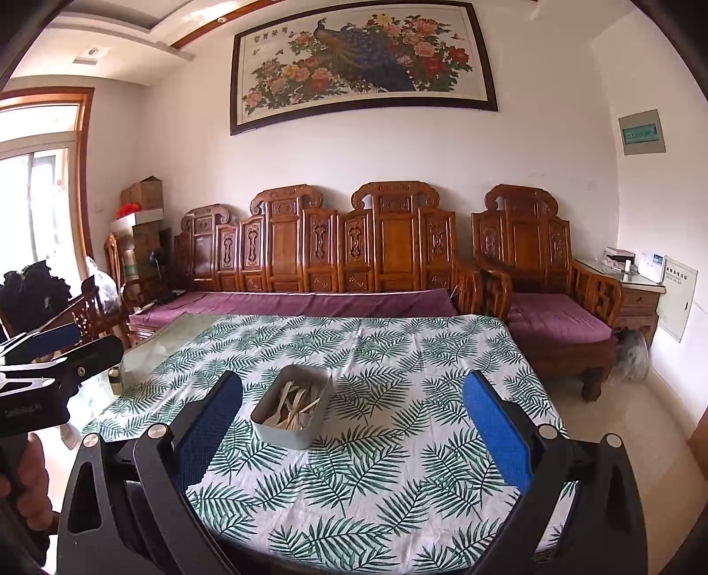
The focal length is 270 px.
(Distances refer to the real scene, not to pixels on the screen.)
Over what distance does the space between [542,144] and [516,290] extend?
3.234ft

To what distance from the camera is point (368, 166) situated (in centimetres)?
152.1

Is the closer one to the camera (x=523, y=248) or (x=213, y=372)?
(x=213, y=372)

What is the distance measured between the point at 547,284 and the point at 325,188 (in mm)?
1516

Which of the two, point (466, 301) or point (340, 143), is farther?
point (340, 143)

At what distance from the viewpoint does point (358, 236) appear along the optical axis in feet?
5.22

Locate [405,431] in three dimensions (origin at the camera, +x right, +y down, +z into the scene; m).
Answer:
(0.103, 0.256, 0.477)

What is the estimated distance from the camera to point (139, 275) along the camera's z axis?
1.62m

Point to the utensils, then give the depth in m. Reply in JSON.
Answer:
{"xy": [294, 409], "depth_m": 0.519}

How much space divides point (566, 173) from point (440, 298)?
125.1 centimetres

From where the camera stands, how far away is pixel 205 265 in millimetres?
1844

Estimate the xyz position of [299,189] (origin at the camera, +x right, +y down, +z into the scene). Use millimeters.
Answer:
(-336, -691, 1610)

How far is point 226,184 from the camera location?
5.639 ft

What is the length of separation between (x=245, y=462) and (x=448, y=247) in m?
1.45

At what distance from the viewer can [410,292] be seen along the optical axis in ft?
5.01

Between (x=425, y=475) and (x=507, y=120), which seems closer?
(x=425, y=475)

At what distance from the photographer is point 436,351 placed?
741 mm

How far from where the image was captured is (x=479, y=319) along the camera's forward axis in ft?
2.95
